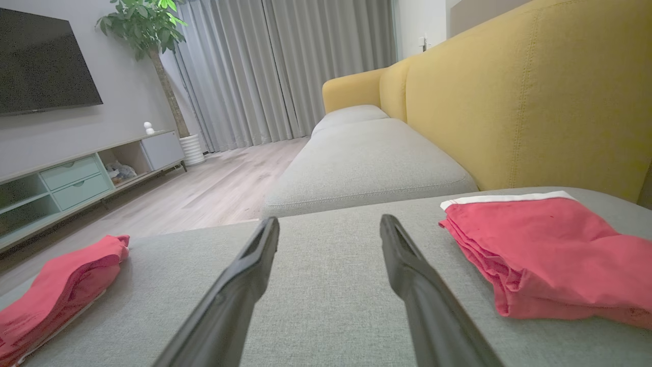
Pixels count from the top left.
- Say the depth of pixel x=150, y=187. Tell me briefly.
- 2.56 meters or so.
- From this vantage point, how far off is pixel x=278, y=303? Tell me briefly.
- The depth is 0.26 meters.
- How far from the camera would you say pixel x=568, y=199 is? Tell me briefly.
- 0.27 meters.
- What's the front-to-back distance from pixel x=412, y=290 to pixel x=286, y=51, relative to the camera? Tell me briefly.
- I'd say 3.22 meters.
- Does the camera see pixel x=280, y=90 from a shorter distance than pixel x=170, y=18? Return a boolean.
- False
